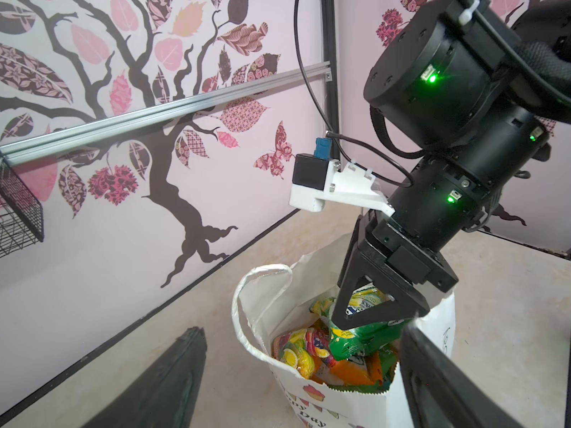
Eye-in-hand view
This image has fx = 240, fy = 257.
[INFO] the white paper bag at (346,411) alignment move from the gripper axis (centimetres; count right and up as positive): [4, -15]
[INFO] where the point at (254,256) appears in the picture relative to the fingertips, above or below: above
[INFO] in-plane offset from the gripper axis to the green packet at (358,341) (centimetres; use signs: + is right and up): [7, -18]
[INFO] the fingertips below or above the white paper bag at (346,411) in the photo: above
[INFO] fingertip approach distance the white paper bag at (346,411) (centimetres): 4
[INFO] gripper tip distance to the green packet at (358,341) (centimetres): 23
